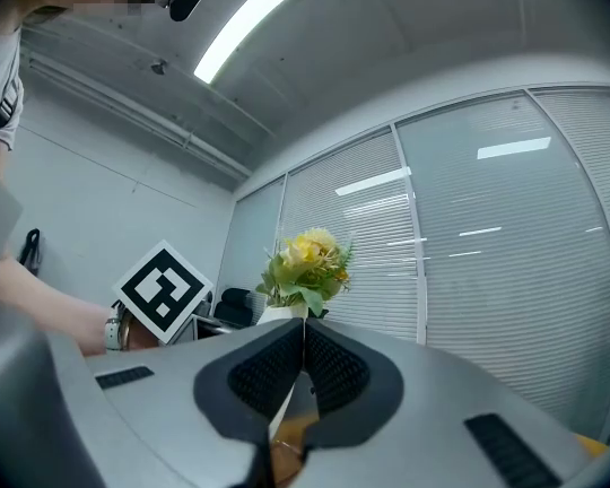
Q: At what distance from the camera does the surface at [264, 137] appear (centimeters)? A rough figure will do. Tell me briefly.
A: Looking through the camera, the surface at [264, 137] is about 237cm away.
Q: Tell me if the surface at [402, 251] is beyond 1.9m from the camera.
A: no
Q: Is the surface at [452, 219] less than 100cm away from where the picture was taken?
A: yes
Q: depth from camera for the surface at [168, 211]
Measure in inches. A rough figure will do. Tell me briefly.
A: The surface at [168, 211] is at a depth of 69in.
